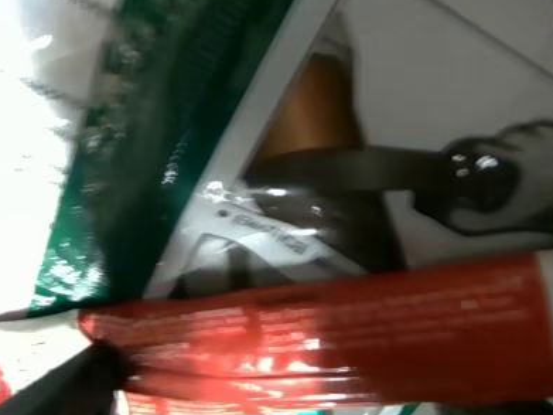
Question: Not the pixel distance, the real one: how far is the spot at pixel (24, 16) from the spot at pixel (313, 364)? Measure in inches. Just the number.
Answer: 2.8

Question: What's the camera's distance to the spot at pixel (231, 136)? Measure in inches. Just the number.
Answer: 3.0

Question: I'm trying to figure out if the spot at pixel (477, 41) or the spot at pixel (62, 306) is closer to the camera. Which?
Answer: spot at pixel (477, 41)

Question: Based on this photo, what's the distance between the spot at pixel (481, 21) and the spot at pixel (477, 41)? Measure in inches. Just the number.
Answer: 0.1

Question: What's the camera's distance to the spot at pixel (24, 16)? Measure in inches. Just the number.
Answer: 2.8

